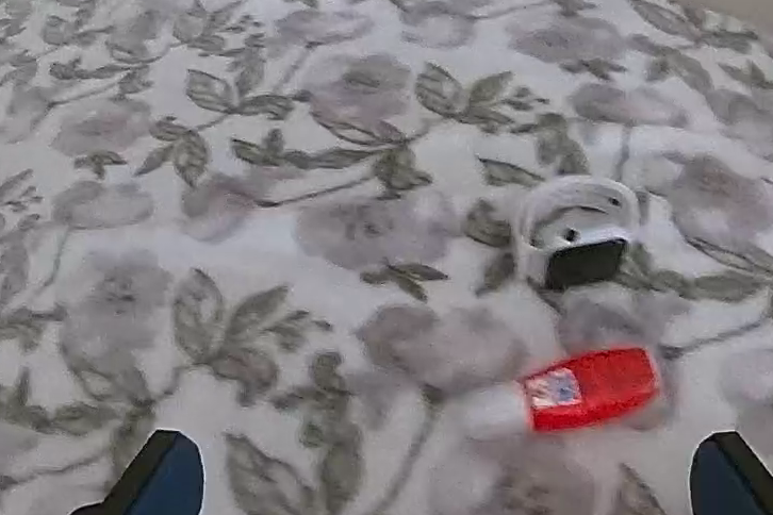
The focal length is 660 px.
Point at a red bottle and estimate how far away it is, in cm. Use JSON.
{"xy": [595, 385], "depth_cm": 24.0}
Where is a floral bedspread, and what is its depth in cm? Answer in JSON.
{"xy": [206, 179], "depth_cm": 34.3}
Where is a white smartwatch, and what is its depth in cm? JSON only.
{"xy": [572, 227], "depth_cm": 26.8}
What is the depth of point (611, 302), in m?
0.284
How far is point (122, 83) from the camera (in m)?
0.406
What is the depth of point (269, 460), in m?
0.244
